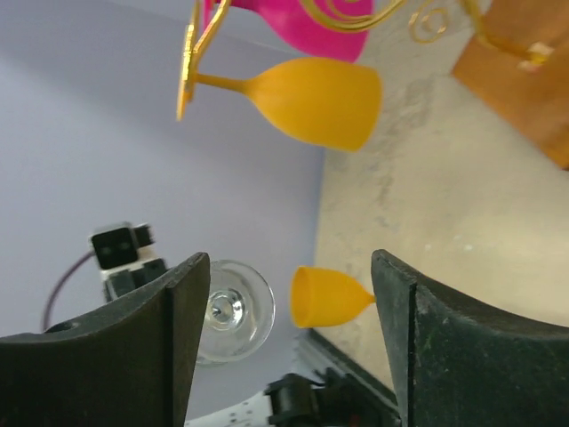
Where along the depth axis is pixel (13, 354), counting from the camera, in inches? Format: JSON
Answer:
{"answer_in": 2}
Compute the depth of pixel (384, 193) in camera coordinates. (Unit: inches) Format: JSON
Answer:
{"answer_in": 24}
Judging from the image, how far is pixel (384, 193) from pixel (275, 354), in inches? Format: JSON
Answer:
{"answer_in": 21}
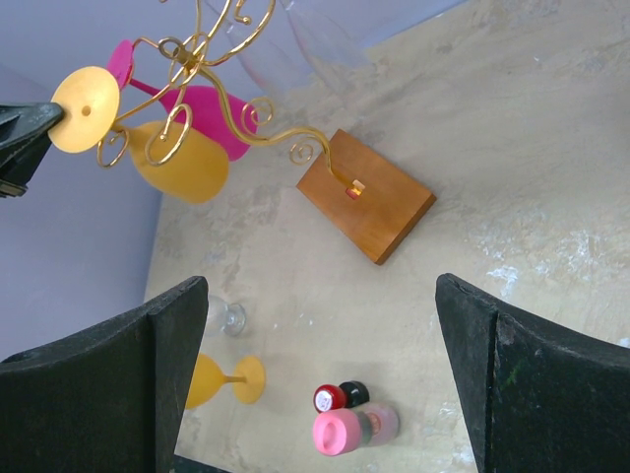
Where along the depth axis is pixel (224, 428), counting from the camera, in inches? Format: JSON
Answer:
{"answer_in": 25}
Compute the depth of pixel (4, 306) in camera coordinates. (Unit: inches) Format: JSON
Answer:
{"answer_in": 28}
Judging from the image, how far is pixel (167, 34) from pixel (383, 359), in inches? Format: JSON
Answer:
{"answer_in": 26}
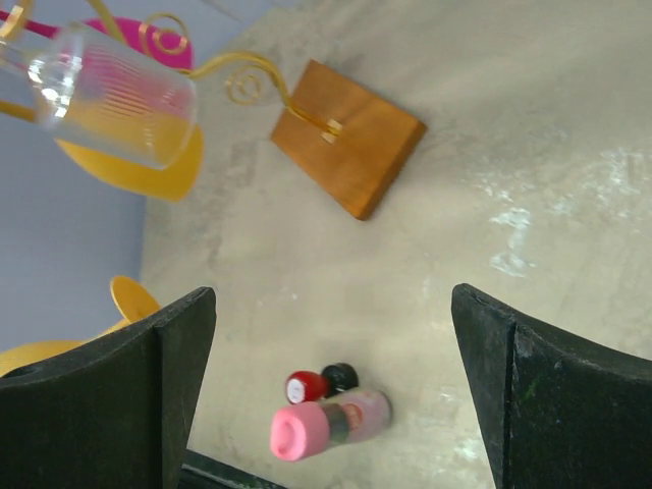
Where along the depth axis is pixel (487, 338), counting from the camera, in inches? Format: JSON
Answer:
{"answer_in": 5}
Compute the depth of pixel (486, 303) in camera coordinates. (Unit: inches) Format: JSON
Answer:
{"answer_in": 5}
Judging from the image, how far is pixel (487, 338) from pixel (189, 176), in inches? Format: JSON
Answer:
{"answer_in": 12}
